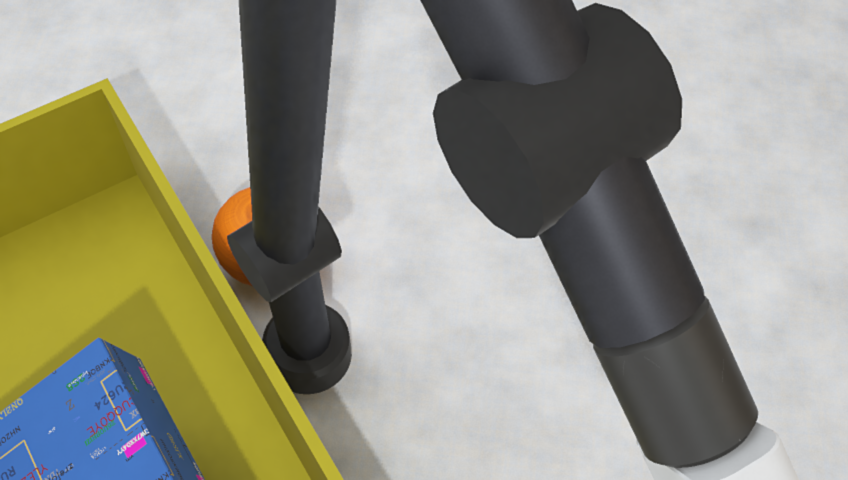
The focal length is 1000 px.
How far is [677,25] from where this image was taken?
1.003m

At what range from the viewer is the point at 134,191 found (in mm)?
893

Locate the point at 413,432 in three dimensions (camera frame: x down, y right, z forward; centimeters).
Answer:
(14.9, -0.8, 77.5)

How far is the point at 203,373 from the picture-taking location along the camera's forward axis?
0.799 metres

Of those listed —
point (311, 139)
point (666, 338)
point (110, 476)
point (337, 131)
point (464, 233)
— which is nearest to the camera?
point (666, 338)

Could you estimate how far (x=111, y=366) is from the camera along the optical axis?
0.641 meters

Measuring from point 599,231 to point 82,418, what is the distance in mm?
443

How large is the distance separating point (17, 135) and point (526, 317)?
43.2cm

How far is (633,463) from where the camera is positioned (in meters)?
0.762

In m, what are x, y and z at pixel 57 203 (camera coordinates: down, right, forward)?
(-0.032, -0.319, 0.874)

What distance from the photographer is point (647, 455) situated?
32.9 cm

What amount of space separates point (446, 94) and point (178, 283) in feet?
1.936

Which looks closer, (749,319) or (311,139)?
(311,139)

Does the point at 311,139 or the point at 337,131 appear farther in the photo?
the point at 337,131

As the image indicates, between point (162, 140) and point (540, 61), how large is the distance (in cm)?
70.0

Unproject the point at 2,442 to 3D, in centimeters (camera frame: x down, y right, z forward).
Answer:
(13.0, -27.0, 64.3)

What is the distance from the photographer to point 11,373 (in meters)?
0.799

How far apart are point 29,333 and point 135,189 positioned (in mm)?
157

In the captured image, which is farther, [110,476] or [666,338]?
[110,476]

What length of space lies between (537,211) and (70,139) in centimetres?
63.1

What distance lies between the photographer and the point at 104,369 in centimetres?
64.2

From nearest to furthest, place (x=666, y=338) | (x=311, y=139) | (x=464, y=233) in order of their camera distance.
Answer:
(x=666, y=338), (x=311, y=139), (x=464, y=233)

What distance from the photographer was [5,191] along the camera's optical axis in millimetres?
830
